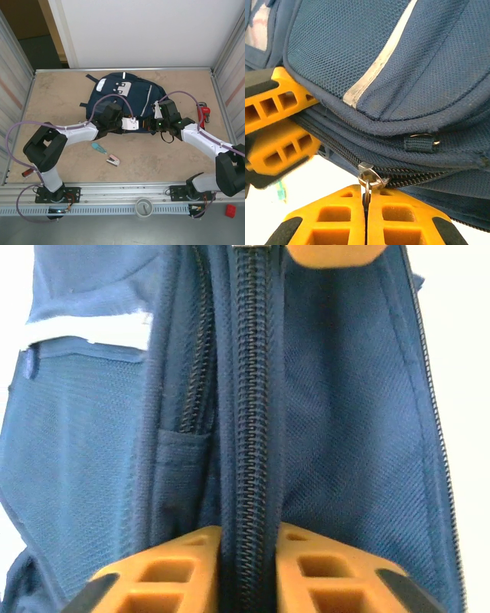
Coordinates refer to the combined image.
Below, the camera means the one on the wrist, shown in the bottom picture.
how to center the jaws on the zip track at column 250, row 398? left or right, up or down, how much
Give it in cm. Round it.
0 to the right, 5 up
